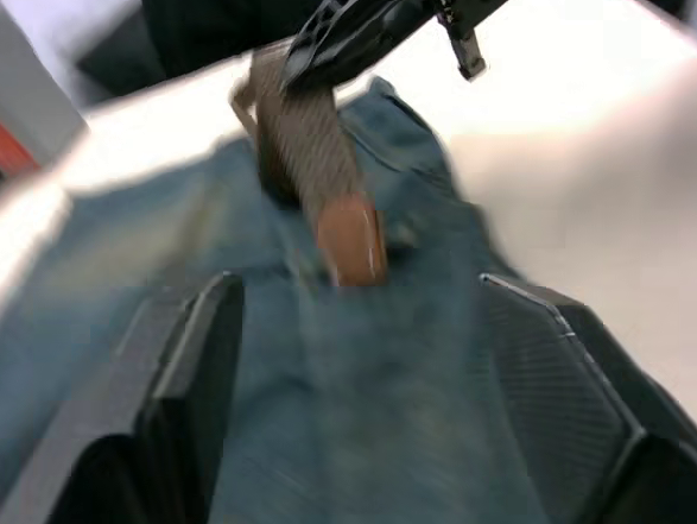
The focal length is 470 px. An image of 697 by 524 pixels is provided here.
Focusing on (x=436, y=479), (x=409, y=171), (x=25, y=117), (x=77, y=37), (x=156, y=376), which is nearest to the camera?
(x=156, y=376)

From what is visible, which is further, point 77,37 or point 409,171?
point 77,37

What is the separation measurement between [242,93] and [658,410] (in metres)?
0.247

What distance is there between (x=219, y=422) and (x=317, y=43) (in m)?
0.204

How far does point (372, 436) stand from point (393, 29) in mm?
183

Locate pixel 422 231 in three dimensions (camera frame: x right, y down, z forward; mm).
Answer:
(43, -18, 273)

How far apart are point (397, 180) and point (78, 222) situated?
302mm

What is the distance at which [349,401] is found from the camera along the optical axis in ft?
0.705

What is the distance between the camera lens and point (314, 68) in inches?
9.02

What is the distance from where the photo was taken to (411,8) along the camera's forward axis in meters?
0.210

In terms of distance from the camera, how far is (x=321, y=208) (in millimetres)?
243

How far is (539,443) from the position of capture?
75mm

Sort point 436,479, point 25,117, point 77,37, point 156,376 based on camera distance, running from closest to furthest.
point 156,376, point 436,479, point 25,117, point 77,37

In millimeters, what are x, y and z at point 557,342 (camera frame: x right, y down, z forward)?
(31, 12, 69)

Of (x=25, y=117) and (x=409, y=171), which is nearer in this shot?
(x=409, y=171)

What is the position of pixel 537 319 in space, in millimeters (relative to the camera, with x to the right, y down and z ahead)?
(30, 9, 75)

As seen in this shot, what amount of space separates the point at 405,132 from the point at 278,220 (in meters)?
0.121

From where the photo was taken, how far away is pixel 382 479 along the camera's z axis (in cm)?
18.7

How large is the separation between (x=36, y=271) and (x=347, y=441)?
0.318 meters

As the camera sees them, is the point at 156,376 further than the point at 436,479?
No

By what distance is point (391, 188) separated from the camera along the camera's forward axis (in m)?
0.305

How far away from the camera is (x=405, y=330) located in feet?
0.752

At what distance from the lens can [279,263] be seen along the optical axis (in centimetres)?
28.6
